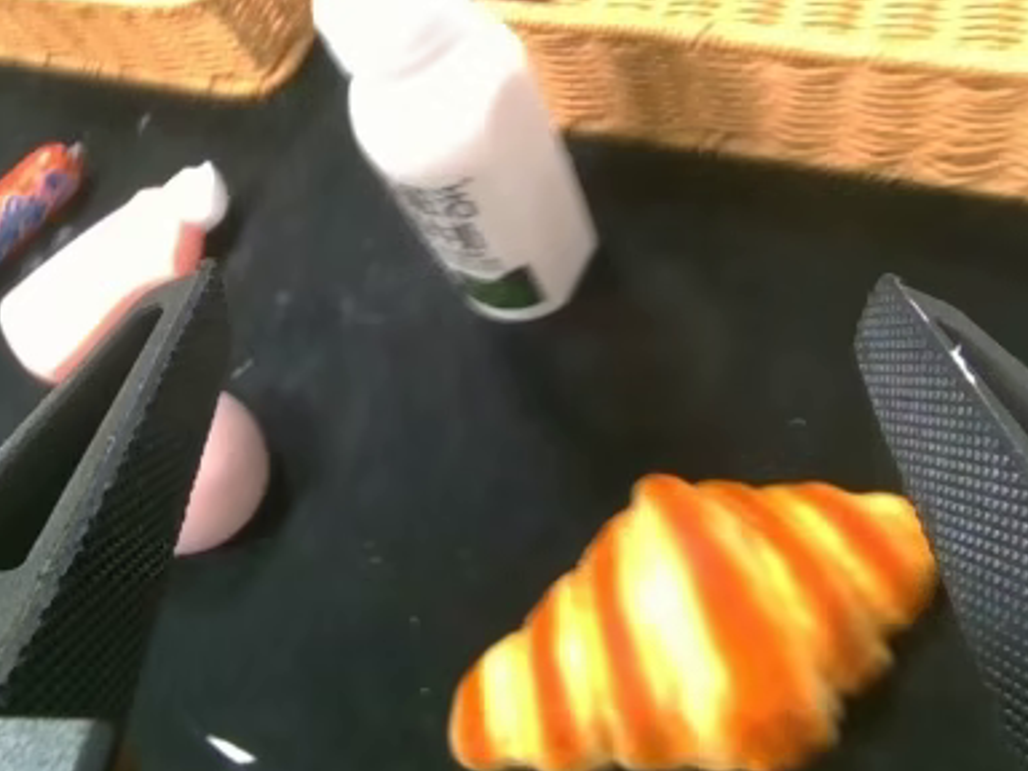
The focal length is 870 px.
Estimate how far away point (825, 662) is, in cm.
22.5
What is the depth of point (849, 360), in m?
0.289
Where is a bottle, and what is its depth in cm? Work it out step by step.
Location: (459, 135)
Edge pixels: (368, 160), (536, 90)
Apparent size = √((536 − 368)² + (160 − 90)²) = 182 px
Physical size ≈ 5.4 cm
Distance from the camera = focal length × physical size / apparent size = 870 × 5.4 / 182 = 25.8 cm
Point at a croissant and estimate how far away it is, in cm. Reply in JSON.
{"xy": [683, 659], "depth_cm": 22.5}
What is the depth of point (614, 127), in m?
0.354
